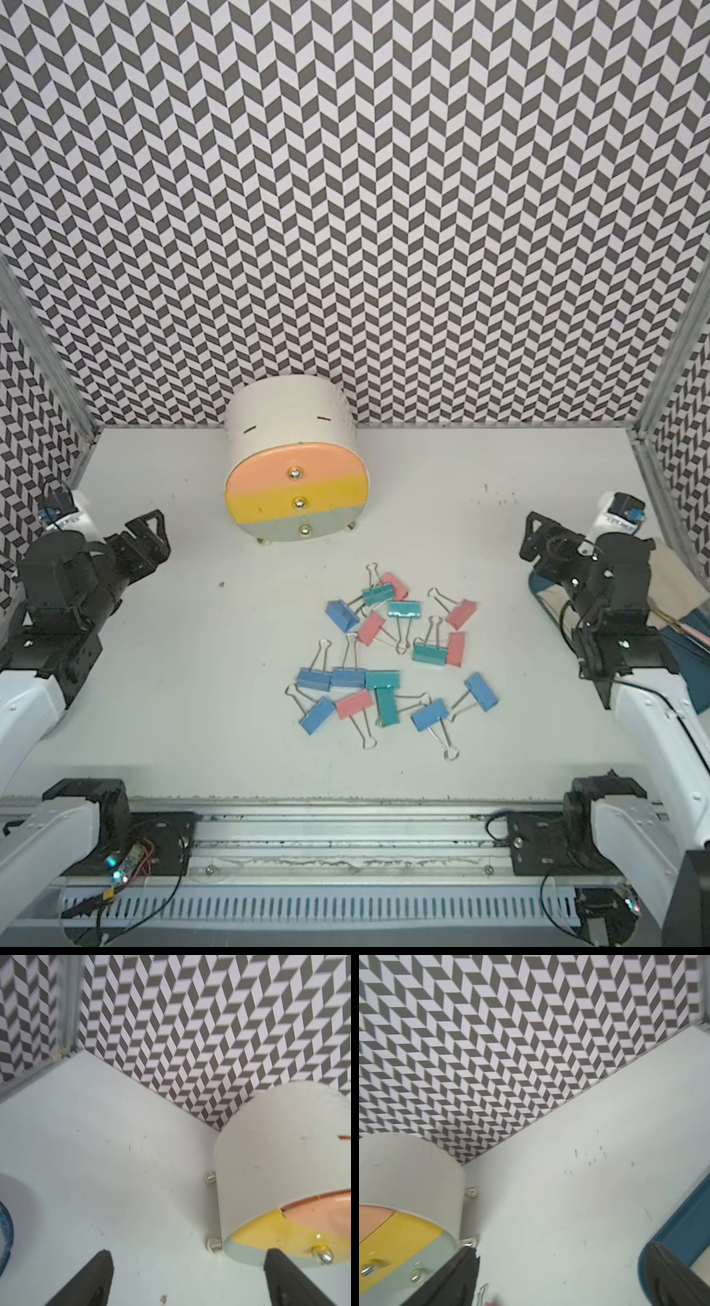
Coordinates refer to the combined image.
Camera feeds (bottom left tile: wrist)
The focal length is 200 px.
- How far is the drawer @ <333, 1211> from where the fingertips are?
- 0.170 metres.
